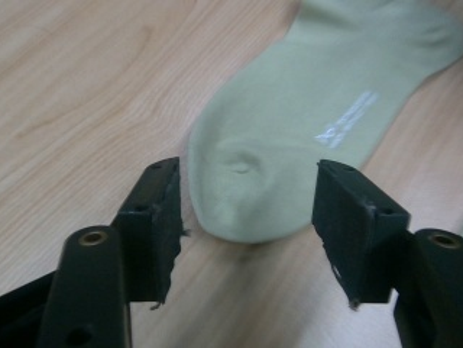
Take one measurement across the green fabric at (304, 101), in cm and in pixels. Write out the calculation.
Physical span ≈ 8.0 cm
Edge pixels: (256, 58), (365, 156)
Span in pixels = √((365 − 256)² + (156 − 58)²) = 147 px
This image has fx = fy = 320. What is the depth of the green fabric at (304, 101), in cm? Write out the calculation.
Depth = focal length × physical span / span in pixels = 320 × 8.0 / 147 = 17.4 cm
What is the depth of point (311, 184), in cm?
14.8
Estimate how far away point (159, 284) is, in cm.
8.0
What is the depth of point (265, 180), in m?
0.15
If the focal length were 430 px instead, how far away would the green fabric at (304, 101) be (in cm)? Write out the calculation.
Depth = focal length × physical span / span in pixels = 430 × 8.0 / 147 = 23.4 cm
